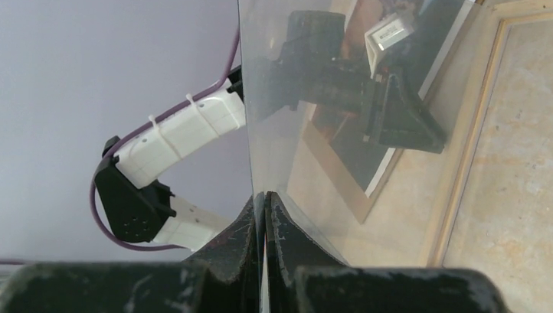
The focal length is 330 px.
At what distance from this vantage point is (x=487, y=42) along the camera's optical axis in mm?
391

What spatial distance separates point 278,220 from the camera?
0.106 metres

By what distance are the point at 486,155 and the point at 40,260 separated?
933mm

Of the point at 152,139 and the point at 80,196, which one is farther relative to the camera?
the point at 80,196

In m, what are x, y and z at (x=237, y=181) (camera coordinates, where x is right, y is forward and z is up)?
(-0.106, 0.888, -0.068)

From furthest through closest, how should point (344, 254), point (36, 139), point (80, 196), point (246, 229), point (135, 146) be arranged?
1. point (80, 196)
2. point (36, 139)
3. point (344, 254)
4. point (135, 146)
5. point (246, 229)

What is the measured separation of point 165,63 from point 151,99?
8.9 cm

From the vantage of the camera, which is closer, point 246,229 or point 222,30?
point 246,229

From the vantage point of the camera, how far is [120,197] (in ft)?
1.370

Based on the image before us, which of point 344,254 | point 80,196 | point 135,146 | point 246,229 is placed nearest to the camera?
point 246,229

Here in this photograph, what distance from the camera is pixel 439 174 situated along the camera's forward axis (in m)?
0.434

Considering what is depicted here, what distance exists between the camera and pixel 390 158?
51.9cm

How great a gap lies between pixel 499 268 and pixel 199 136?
0.374m

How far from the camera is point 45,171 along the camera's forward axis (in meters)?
0.723

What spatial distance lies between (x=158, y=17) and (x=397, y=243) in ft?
2.111

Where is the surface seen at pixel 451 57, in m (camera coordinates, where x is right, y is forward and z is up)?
(0.228, 0.427, 0.130)

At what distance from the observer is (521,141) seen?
34.5 cm

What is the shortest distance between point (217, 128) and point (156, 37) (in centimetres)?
40.7

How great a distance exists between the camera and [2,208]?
72.1 centimetres

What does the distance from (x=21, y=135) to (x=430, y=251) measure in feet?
2.624

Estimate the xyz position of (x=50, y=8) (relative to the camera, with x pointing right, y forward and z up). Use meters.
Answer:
(-0.445, 0.635, 0.292)

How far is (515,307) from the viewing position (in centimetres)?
33.3
